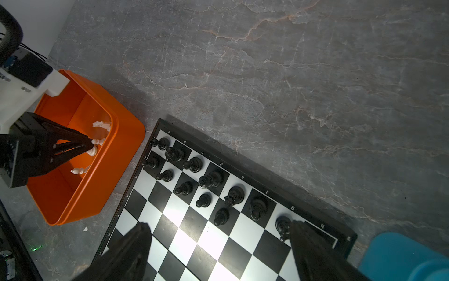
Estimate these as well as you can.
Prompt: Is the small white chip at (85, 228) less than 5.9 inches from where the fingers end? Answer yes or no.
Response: No.

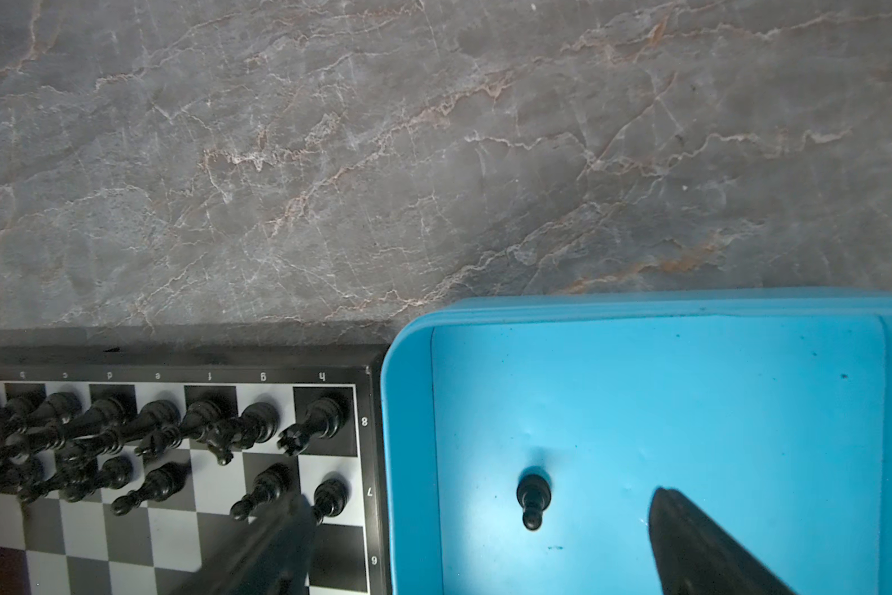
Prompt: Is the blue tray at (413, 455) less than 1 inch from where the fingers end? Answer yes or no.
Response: No.

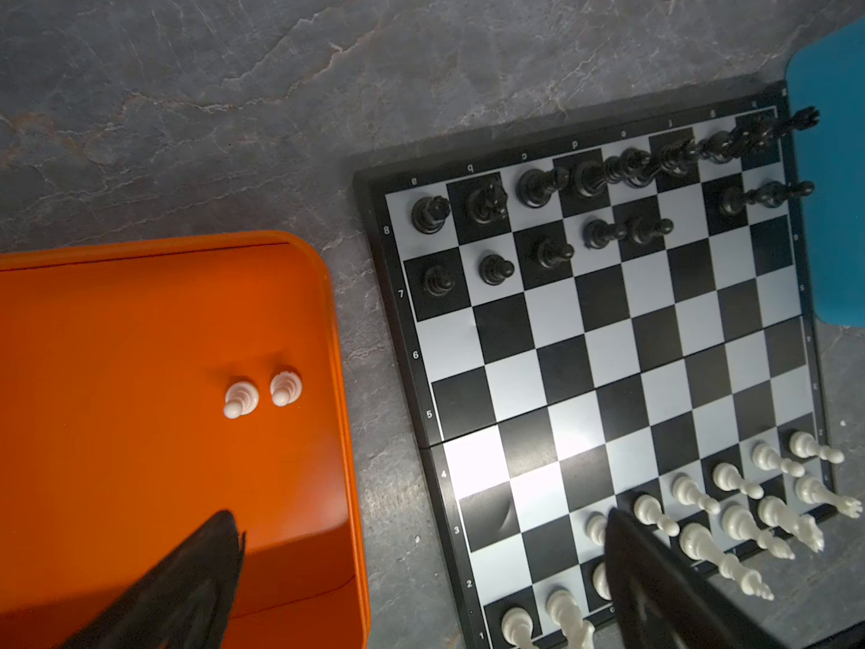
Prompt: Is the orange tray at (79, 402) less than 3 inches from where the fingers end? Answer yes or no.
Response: No.

